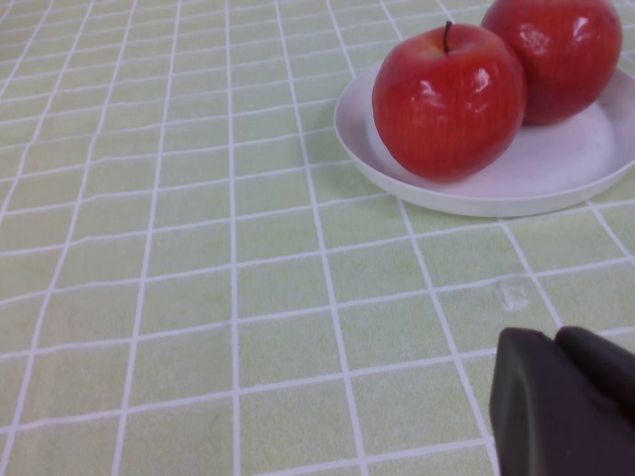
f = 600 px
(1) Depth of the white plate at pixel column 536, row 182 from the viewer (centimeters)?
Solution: 34.2 centimeters.
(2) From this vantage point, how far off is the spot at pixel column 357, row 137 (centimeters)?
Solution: 38.8 centimeters.
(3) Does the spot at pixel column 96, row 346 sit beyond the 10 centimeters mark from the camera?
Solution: Yes.
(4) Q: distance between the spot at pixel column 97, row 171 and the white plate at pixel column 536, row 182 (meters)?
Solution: 0.277 meters.
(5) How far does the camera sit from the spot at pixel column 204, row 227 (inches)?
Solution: 13.7 inches.
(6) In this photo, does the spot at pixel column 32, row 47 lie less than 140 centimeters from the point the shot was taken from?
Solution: Yes.
